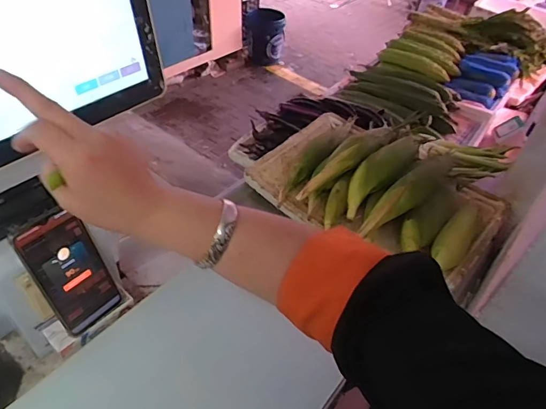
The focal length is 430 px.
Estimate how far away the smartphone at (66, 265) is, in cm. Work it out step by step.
Edges: (38, 219), (101, 317)
Physical span across the view: about 13.9 cm
Span in the image = sqrt((101 - 38)^2 + (317 - 219)^2) = 117 px
Distance from the camera = focal length * physical span / span in the image = 430 * 13.9 / 117 = 51.1 cm
